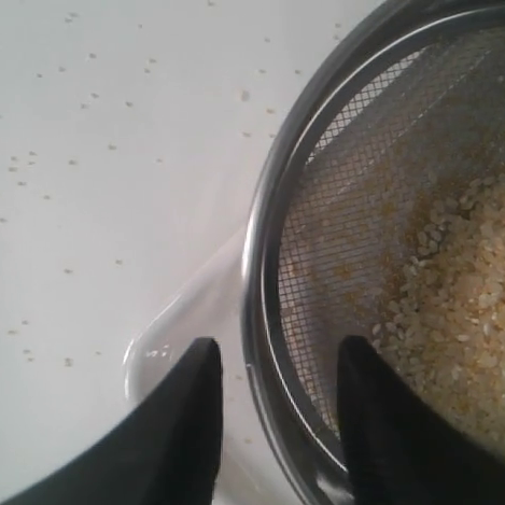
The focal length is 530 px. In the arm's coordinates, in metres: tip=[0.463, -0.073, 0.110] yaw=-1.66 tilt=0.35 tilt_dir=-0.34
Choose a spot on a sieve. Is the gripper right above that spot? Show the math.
Sieve: at (437, 94)
Going straight down, the gripper lands at: (266, 339)
Error right in the picture: about 0.067 m
Error up in the picture: about 0.083 m
Picture right, in the arm's axes = (cos(yaw), sin(yaw)) = (cos(-1.66), sin(-1.66)) = (-0.089, -0.996)
Picture up, in the arm's axes = (-sin(yaw), cos(yaw)) = (0.996, -0.089)
Move = error right * picture right + error up * picture up = 0.067 * (-0.089, -0.996) + 0.083 * (0.996, -0.089) = (0.077, -0.074) m
Goal = tip + move = (0.463, -0.073) + (0.077, -0.074) = (0.540, -0.147) m
Length of the move = sqrt(0.077^2 + (-0.074)^2) = 0.107 m
Lined up (within 0.02 m)? 0.107 >= 0.02, so no
